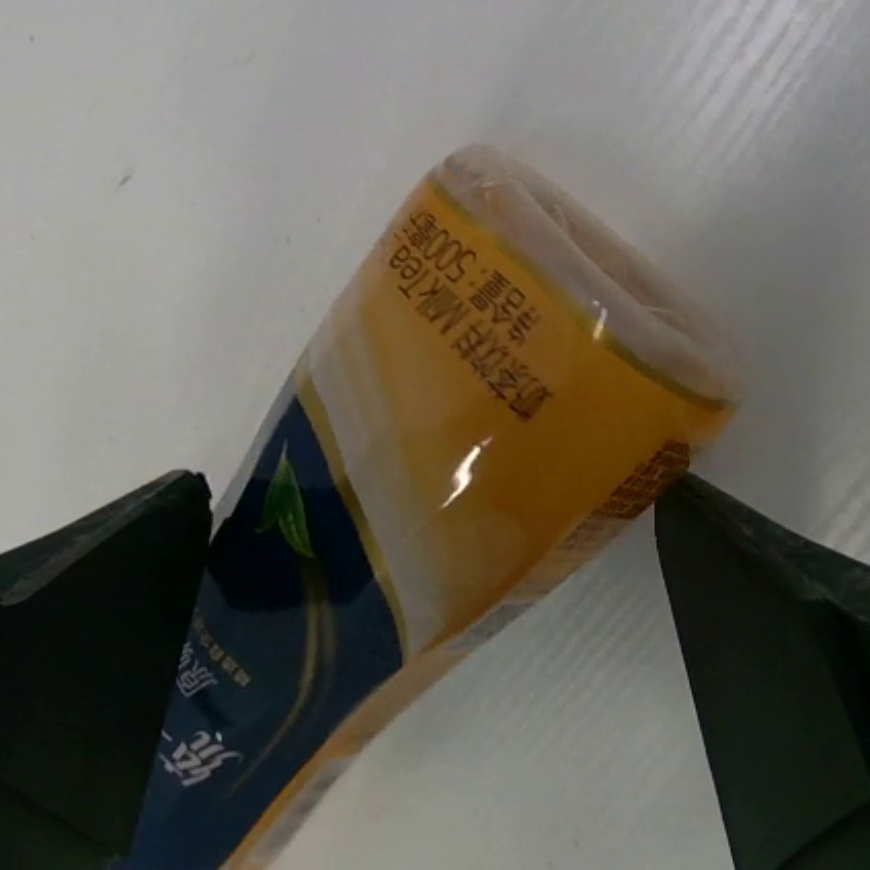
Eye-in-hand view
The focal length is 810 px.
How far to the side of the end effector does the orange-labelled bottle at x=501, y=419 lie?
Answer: right 0.011m
